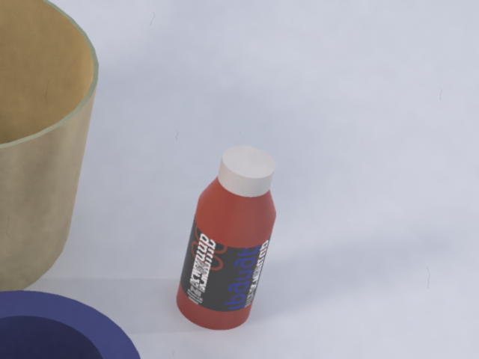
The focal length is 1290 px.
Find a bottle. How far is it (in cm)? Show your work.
Position in the image: (228, 241)
Opposite edges: (191, 227), (267, 247)
Span in pixels = sqrt((267 - 191)^2 + (247 - 227)^2) = 79 px
True span ≈ 4.5 cm
Distance = focal length * true span / span in pixels = 1290 * 4.5 / 79 = 73.5 cm
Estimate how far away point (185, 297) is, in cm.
75.4
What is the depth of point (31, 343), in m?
0.68
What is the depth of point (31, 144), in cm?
67.8
